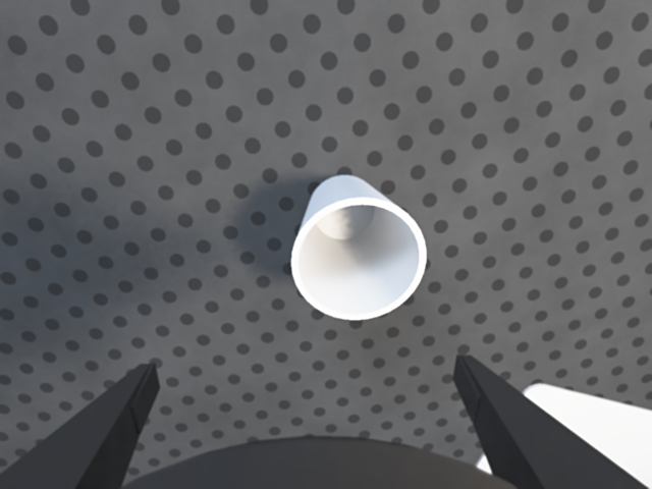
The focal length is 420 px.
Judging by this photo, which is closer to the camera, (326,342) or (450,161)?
(450,161)

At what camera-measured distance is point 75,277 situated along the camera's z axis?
0.979 feet

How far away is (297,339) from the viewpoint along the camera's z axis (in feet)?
1.083

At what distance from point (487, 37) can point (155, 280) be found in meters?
0.269

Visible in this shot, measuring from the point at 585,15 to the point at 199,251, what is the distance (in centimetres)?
28.3

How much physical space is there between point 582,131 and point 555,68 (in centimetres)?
4.6

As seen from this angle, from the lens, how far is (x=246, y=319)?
0.320 m

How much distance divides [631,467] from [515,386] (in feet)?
0.548

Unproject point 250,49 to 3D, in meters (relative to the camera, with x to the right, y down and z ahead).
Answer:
(-0.044, -0.114, 0.247)

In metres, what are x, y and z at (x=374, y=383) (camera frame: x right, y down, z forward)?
(0.040, 0.116, 0.352)

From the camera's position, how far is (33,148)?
0.859 ft

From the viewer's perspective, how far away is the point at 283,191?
0.924 feet

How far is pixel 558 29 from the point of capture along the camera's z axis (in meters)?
0.252

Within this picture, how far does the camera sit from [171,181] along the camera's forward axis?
0.902 ft

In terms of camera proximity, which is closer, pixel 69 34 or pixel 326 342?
pixel 69 34

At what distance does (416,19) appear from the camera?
0.805 ft

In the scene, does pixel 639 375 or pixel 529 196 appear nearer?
pixel 529 196
